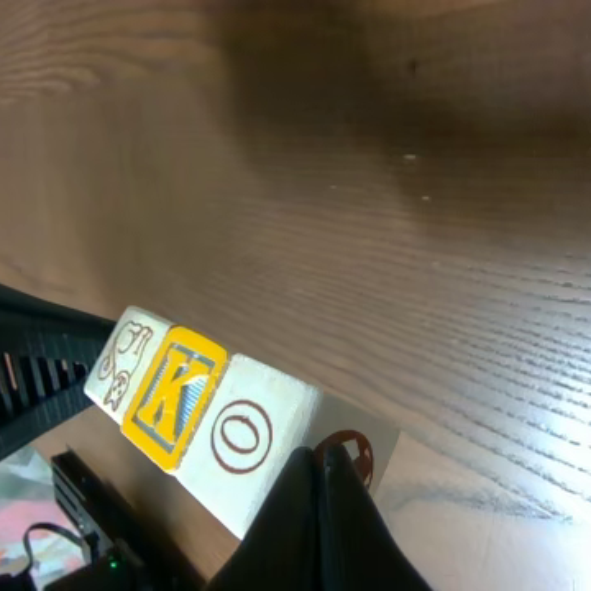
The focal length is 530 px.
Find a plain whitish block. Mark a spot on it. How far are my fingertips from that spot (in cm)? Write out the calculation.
Where the fingertips would meet: at (304, 488), depth ≈ 9.5 cm
Plain whitish block: at (122, 366), depth ≈ 15.2 cm
Forward = object depth − fingertip depth = 15.2 − 9.5 = 5.7 cm
Right of the fingertips ≈ -5.2 cm
Down from the fingertips ≈ -1.4 cm
Distance = √(forward² + right² + down²) = √(5.7² + (-5.2)² + (-1.4)²) = 7.8 cm
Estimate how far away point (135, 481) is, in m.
0.491
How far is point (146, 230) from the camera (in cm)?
40.2
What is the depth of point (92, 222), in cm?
47.8
